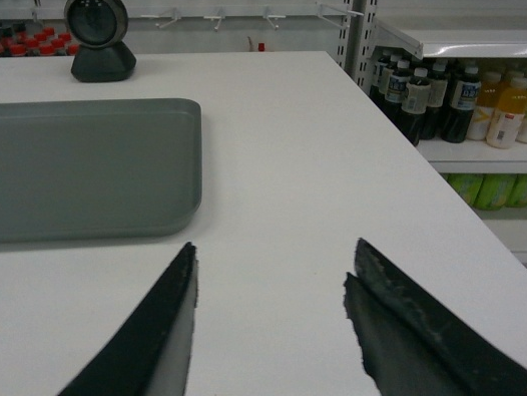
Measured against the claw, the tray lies left.
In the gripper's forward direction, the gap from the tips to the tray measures 23.8 centimetres.
